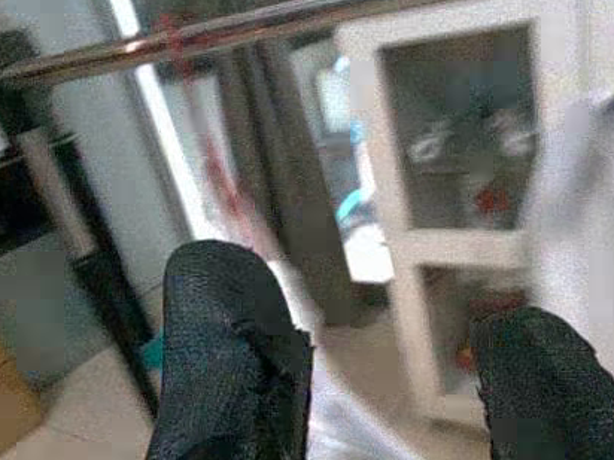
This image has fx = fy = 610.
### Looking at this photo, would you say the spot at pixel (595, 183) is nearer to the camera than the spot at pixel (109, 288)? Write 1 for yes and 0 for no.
1

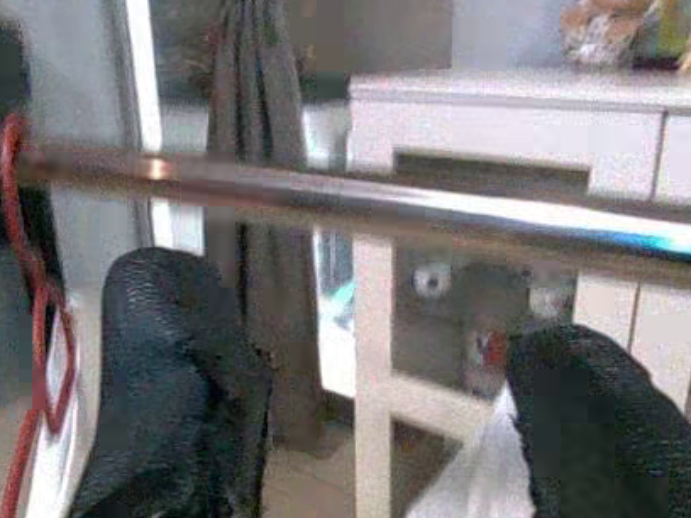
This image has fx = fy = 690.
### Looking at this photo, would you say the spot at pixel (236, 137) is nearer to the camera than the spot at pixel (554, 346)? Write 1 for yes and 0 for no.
0

